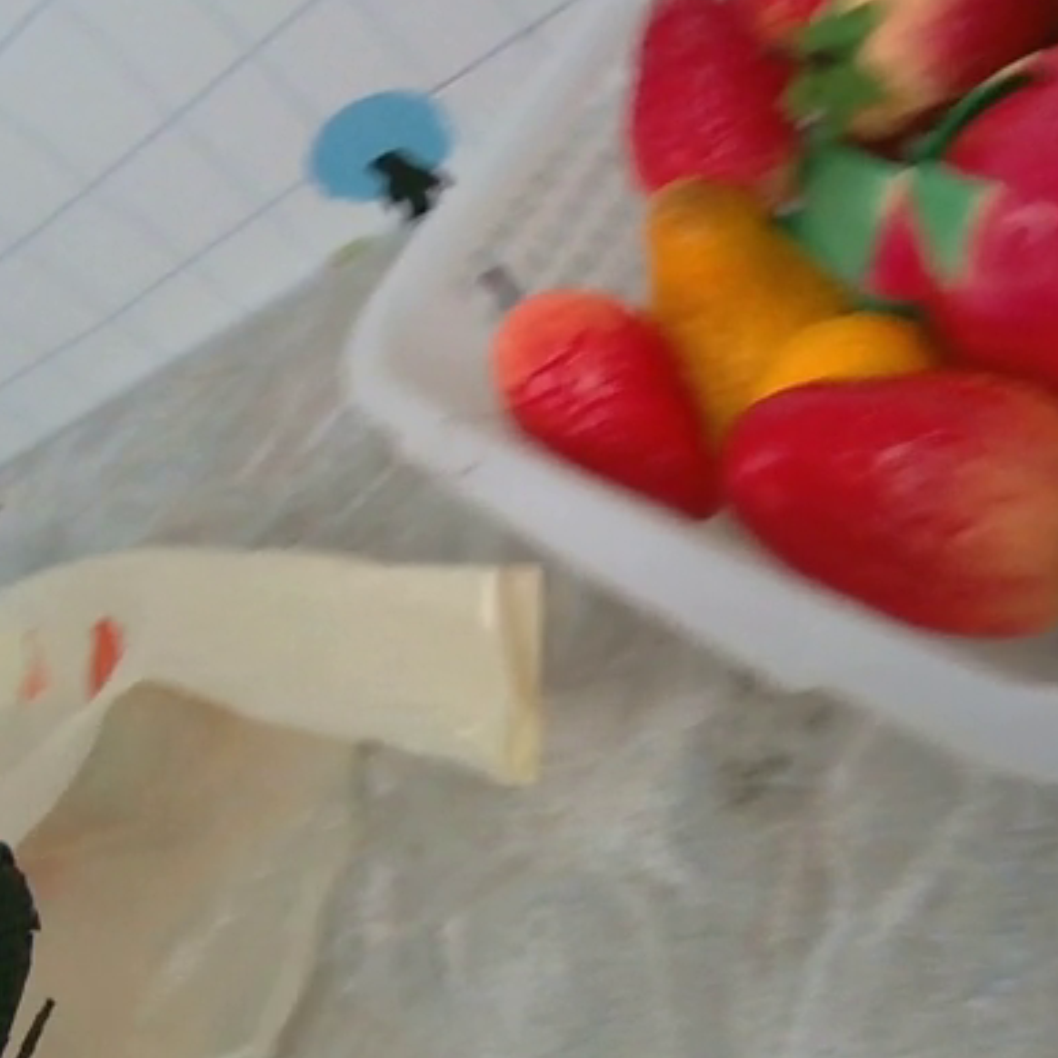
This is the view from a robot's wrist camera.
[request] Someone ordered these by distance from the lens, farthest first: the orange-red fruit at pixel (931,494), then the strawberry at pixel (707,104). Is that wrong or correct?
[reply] wrong
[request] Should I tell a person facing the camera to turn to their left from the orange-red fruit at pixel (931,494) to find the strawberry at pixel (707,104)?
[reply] no
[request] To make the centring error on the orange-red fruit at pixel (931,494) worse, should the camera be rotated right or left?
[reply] left
